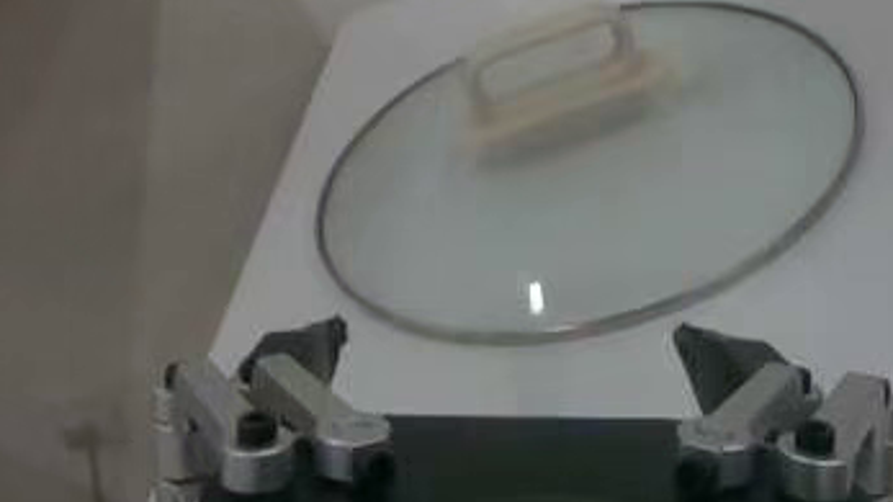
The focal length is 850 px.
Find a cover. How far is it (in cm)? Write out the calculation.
Position in the image: (590, 160)
Opposite edges: (323, 259), (853, 82)
Apparent size = √((853 - 323)² + (259 - 82)²) = 559 px
Real size ≈ 27.3 cm
Distance = focal length · real size / apparent size = 850 · 27.3 / 559 = 41.5 cm
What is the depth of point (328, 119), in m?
0.558
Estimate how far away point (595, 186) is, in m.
0.406
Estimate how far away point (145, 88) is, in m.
0.776
